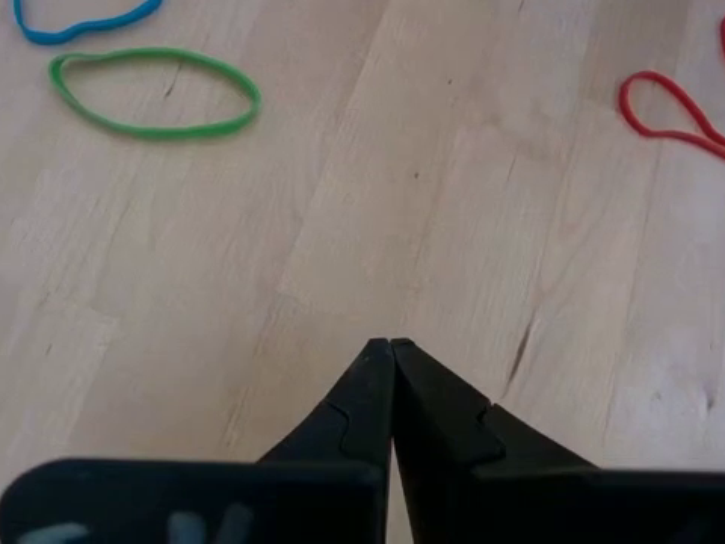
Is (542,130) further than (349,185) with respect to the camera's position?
Yes

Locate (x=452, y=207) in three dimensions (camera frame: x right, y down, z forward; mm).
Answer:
(36, -26, 201)

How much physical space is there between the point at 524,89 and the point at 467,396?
0.183 metres

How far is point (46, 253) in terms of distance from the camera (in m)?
0.160

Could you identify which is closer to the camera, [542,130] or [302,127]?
[302,127]

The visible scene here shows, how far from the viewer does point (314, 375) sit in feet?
0.570

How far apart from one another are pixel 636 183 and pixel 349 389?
0.656 ft

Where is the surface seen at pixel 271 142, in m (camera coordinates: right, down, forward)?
(-0.036, -0.050, 0.187)

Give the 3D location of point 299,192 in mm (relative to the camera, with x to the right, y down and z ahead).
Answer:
(-24, -30, 186)

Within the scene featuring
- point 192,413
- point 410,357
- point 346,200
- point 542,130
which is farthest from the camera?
point 542,130

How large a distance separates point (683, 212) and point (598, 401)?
3.83 inches

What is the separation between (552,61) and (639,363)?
0.452ft

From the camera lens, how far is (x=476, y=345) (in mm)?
191

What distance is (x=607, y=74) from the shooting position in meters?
0.234

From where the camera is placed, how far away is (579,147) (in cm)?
22.2

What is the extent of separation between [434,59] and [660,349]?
15.5cm

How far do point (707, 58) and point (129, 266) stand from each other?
0.932 ft

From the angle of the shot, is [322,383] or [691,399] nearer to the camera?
[322,383]

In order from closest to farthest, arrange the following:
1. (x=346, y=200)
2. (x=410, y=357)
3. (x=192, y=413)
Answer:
(x=410, y=357)
(x=192, y=413)
(x=346, y=200)

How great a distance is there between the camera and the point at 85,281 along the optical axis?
161mm

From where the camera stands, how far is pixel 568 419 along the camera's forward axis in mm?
194

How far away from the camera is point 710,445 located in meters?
0.207

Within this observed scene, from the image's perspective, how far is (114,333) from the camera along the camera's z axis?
16.0 cm
